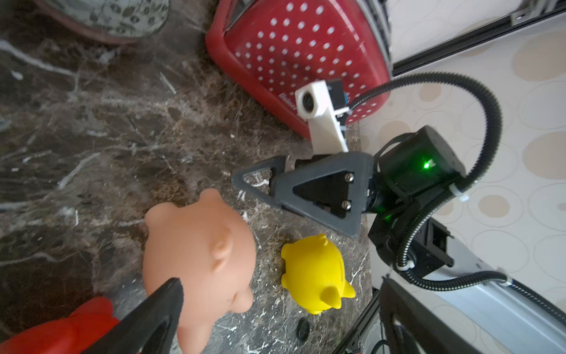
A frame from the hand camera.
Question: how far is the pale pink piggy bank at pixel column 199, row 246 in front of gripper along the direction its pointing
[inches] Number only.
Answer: 2.3

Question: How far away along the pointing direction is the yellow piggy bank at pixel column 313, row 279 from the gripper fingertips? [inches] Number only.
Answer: 6.0

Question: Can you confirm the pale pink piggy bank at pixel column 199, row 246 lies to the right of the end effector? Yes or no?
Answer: no

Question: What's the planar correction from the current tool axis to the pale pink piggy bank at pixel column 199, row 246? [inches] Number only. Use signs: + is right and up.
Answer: -2.6, -1.3

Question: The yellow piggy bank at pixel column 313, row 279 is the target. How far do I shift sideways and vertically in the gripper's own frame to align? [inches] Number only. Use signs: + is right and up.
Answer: 2.1, -7.6

